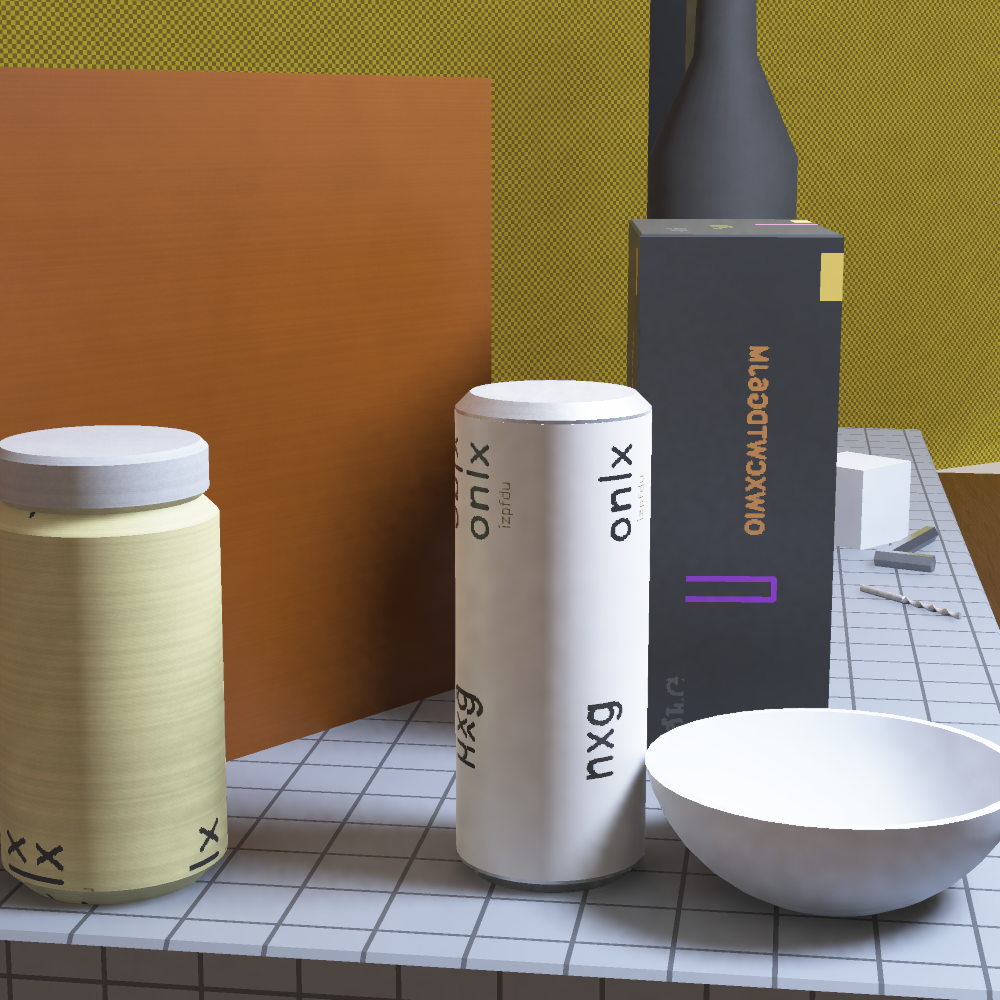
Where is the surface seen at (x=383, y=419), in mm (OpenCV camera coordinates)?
(-40, -28, 684)

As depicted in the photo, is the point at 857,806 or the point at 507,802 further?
the point at 857,806

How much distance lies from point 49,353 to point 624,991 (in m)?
0.244

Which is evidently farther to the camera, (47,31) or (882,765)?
(47,31)

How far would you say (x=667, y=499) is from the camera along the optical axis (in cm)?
62.7

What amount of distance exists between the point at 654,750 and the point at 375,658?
17.1 centimetres

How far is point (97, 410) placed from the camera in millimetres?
590

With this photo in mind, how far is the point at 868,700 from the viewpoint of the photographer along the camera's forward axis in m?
0.717

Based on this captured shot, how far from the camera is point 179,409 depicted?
2.015ft

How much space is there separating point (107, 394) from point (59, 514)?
8.9 cm

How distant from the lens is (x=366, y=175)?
663 mm

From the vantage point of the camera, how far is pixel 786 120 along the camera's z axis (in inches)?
184.26

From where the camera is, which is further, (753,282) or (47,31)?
(47,31)

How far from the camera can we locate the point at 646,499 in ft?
1.744

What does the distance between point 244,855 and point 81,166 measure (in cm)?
20.4

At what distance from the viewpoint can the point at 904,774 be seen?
1.884 ft

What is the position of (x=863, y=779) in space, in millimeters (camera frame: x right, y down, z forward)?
(106, 81, 579)
